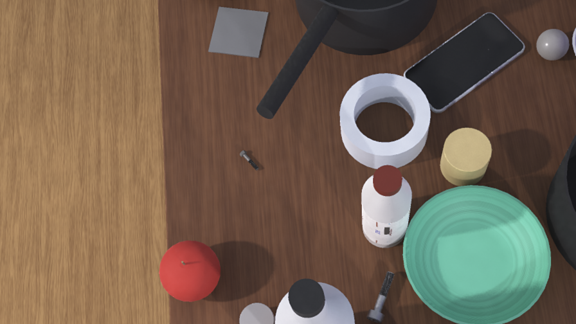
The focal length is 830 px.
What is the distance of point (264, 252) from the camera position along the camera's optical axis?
3.344 feet

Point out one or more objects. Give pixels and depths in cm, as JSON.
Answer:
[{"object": "bowl", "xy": [476, 255], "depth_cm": 99.0}, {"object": "tile", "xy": [238, 32], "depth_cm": 113.0}, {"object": "cylinder", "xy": [465, 157], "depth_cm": 98.2}, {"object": "bottle", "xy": [386, 207], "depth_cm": 88.2}]

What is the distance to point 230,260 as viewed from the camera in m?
1.020

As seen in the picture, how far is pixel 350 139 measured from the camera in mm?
1010

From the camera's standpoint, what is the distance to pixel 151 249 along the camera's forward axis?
6.074 ft

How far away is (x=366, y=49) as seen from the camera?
42.78 inches

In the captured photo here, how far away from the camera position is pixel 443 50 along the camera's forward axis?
1.086 m

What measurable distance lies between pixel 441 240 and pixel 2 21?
1.494m

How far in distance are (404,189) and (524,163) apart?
225 millimetres

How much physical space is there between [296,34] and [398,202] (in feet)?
1.120

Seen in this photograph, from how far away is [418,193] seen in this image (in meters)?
1.028

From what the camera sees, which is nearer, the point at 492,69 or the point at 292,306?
the point at 292,306

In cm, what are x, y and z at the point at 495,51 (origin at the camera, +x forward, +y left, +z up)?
(107.9, -26.9, 14.3)

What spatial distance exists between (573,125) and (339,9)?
32.9cm

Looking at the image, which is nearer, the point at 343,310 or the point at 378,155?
the point at 343,310

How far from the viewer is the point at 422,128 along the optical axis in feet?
3.304

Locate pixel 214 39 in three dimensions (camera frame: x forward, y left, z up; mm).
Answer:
(1130, 100, 166)
